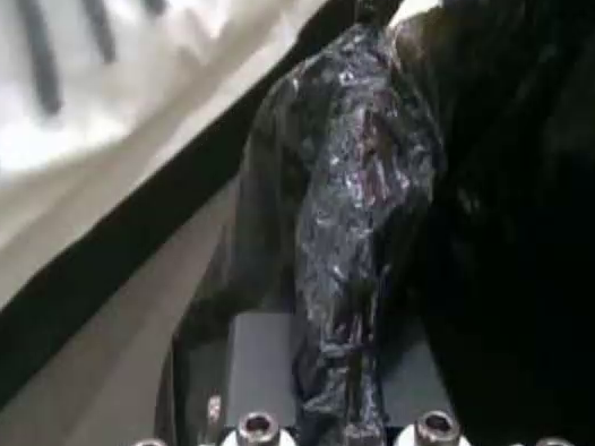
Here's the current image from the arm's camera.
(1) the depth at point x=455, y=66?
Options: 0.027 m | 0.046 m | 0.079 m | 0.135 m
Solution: 0.135 m
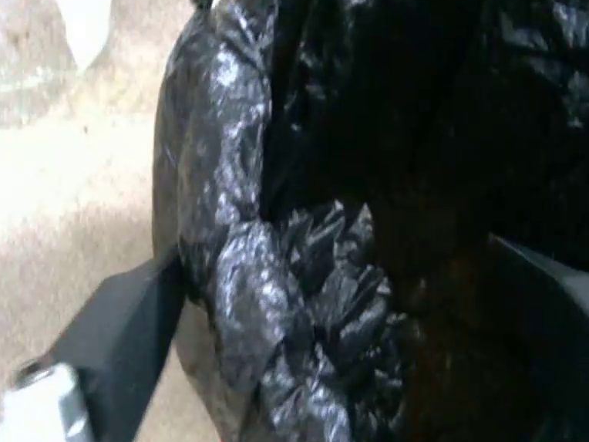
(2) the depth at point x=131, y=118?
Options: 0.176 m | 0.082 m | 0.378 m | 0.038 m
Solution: 0.378 m
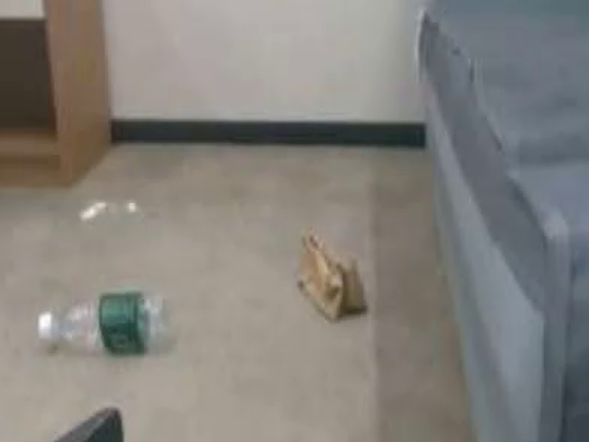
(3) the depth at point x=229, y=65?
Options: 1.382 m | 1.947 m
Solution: 1.947 m
